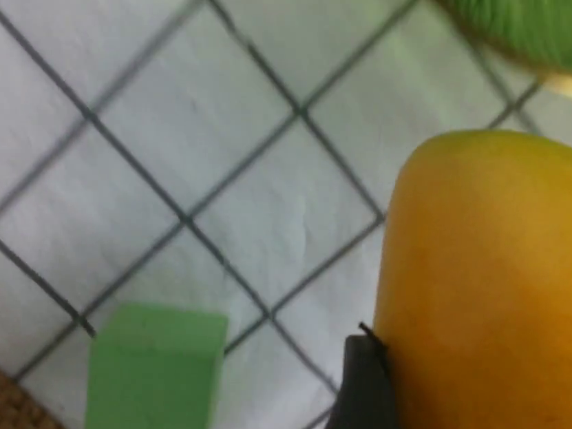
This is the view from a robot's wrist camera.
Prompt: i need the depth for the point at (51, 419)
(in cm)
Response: 22

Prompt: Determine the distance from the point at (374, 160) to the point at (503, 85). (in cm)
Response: 4

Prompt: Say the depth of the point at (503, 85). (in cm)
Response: 19

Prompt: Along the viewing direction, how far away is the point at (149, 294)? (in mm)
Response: 208

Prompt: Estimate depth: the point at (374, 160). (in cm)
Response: 20

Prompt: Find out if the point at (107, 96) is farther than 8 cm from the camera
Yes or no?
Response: Yes.

